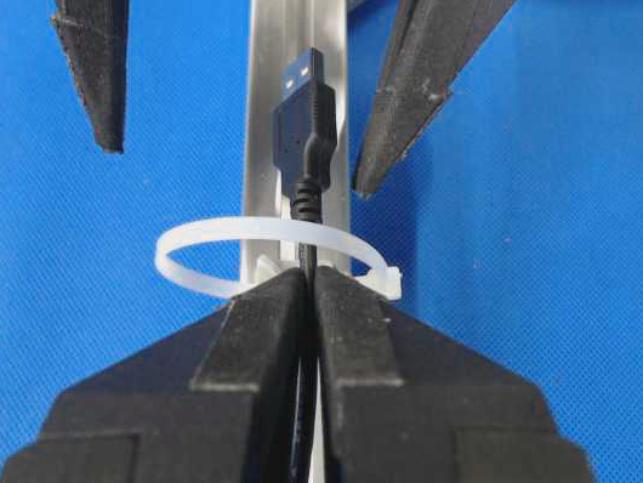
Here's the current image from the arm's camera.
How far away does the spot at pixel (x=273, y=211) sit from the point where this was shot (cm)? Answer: 21.4 centimeters.
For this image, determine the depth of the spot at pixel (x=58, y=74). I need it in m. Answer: It's roughly 0.261 meters from the lens.
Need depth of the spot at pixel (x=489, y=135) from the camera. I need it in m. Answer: Maybe 0.260 meters.
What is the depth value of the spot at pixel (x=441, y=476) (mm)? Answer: The camera is 78 millimeters from the spot at pixel (x=441, y=476).
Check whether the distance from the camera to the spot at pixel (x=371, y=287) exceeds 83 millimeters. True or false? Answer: true
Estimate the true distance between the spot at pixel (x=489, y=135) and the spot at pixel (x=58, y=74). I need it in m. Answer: Around 0.143 meters, point to point.
